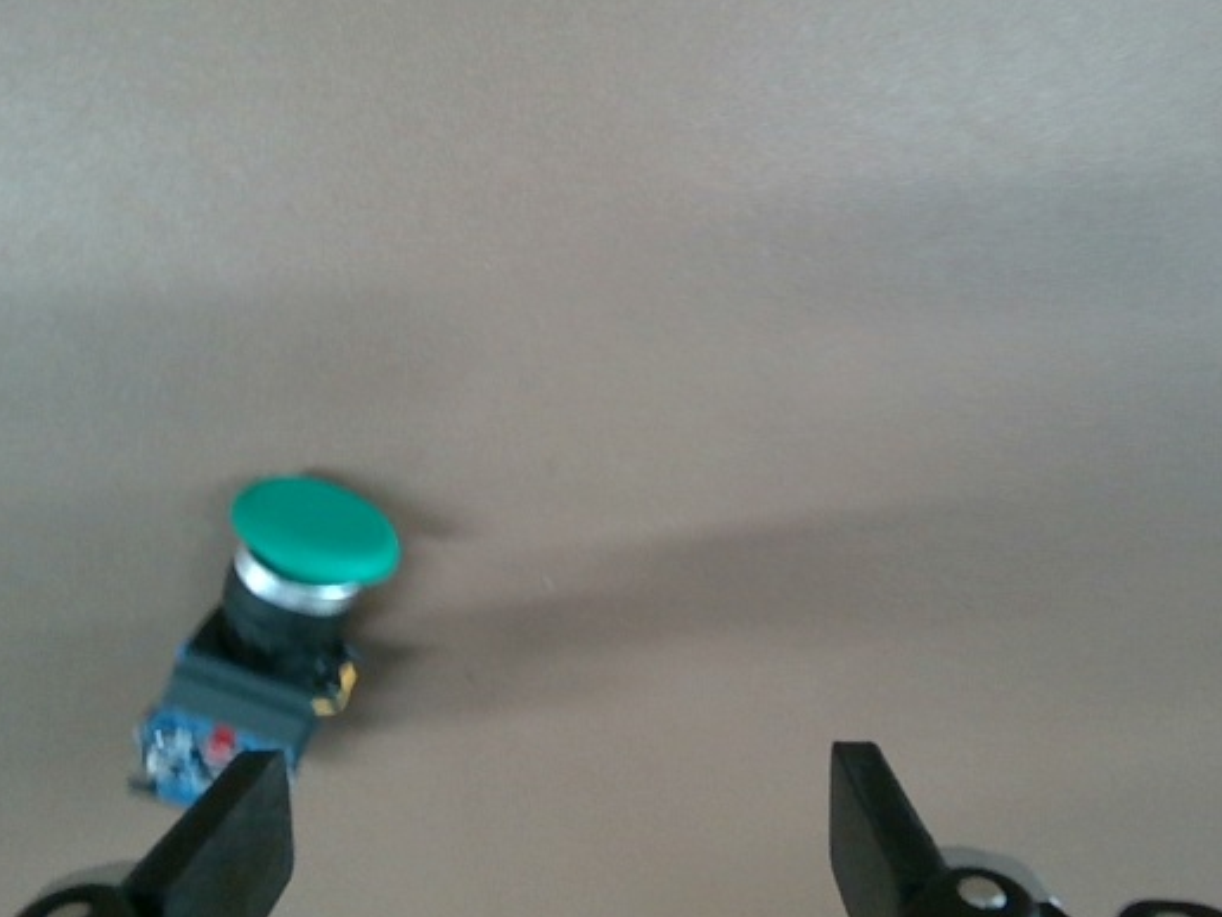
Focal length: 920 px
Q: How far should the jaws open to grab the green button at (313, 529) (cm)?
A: 3.5 cm
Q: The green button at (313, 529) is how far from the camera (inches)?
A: 8.2 in
